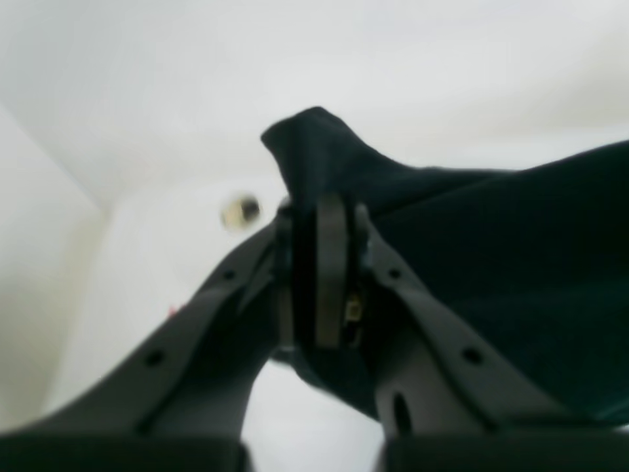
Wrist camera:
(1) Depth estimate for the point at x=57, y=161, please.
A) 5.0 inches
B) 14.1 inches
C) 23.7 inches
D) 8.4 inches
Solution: C
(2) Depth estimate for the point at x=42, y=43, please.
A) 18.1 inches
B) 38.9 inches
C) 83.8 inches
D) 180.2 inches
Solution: A
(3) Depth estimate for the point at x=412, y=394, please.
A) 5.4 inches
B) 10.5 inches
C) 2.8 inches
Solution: C
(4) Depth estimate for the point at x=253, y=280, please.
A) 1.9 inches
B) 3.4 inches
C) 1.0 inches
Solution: B
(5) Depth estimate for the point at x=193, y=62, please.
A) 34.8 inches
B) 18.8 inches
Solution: B
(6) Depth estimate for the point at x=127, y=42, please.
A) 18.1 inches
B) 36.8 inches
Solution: A
